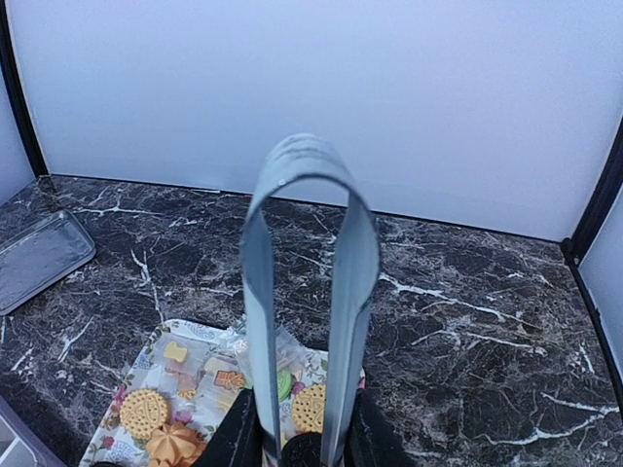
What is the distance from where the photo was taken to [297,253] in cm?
42.9

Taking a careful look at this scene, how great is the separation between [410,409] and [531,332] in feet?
0.607

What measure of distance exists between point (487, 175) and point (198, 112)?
0.468 m

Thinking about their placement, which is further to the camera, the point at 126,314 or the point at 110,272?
the point at 110,272

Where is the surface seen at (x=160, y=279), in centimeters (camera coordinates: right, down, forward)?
(-17.8, 5.7, 38.7)

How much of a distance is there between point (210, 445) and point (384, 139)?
1.517 ft

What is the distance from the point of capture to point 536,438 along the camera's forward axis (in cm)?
21.9

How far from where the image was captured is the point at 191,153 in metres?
0.553

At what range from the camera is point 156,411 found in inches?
9.48

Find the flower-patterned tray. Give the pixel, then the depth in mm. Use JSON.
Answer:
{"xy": [136, 376], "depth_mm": 271}

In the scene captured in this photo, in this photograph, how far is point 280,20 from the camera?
1.283 feet

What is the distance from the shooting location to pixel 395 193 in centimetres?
51.0

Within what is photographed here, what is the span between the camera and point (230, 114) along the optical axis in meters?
0.494

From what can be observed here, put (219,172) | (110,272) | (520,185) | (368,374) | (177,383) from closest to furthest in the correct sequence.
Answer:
(177,383), (368,374), (110,272), (520,185), (219,172)

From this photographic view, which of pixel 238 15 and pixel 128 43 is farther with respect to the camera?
pixel 128 43

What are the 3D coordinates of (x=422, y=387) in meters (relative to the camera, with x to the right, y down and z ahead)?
(0.113, 0.145, 0.278)

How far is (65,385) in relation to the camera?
0.854 ft

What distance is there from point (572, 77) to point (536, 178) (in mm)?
170
